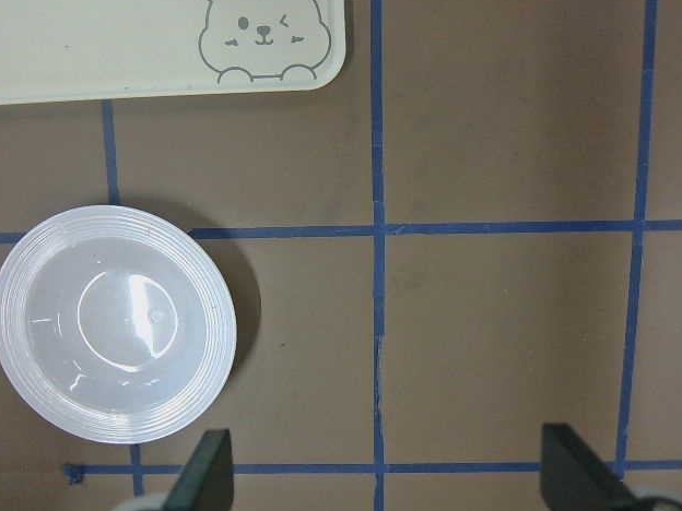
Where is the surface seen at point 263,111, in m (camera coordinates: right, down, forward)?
(-0.069, -0.130, 0.458)

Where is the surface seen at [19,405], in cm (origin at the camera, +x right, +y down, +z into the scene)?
(-32.5, 15.2, 51.4)

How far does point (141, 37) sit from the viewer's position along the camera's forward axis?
451 millimetres

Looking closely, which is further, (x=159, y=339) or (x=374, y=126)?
(x=159, y=339)

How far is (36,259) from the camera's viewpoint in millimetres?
456

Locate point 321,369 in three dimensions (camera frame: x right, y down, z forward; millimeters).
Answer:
(-19, 111, 496)

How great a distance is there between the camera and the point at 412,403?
19.62 inches

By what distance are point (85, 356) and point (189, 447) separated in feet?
0.45

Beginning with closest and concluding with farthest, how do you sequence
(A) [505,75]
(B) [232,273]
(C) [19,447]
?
(A) [505,75]
(B) [232,273]
(C) [19,447]

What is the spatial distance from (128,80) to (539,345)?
1.485 ft

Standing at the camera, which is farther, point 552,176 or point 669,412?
point 669,412

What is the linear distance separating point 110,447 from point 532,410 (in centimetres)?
42.4

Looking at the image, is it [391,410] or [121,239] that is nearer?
[121,239]

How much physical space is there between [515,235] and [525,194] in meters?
0.04

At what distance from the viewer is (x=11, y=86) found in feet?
1.51

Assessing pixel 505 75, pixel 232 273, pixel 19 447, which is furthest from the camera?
pixel 19 447

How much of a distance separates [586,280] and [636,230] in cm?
6.3

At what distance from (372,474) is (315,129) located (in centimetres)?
34.3

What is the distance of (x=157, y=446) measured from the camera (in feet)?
1.69

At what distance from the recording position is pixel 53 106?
465mm

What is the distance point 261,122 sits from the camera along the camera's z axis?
460 millimetres

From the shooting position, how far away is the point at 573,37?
1.439ft

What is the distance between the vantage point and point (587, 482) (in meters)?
0.12
